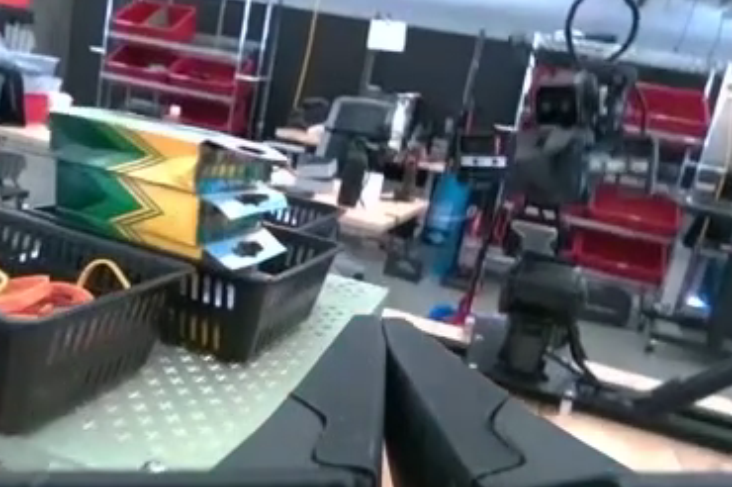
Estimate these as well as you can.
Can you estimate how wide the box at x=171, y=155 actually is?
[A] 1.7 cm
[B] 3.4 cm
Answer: [B]
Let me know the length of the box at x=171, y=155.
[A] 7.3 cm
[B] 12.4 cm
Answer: [B]
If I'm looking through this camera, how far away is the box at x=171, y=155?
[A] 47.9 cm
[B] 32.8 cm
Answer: [B]
